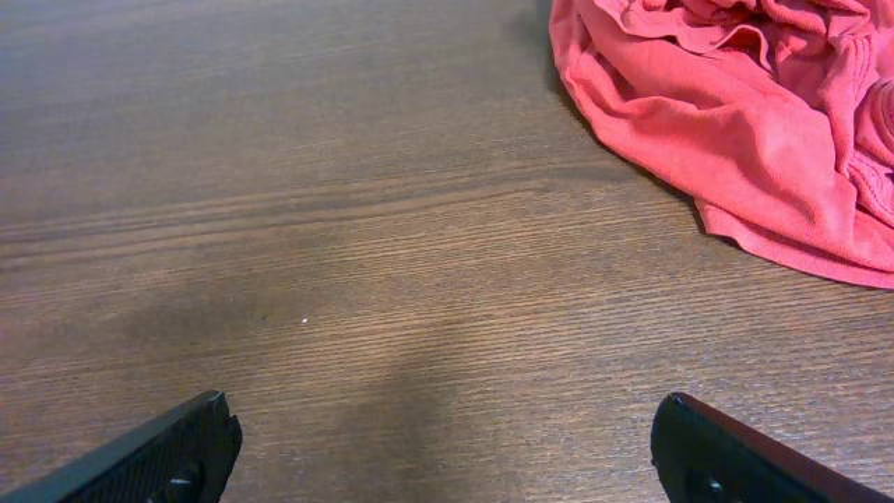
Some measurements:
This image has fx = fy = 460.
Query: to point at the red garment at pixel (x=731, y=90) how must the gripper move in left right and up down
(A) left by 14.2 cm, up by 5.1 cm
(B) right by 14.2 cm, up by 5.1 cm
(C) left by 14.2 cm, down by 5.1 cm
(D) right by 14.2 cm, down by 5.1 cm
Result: B
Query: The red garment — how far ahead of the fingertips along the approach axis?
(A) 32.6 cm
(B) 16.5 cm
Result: B
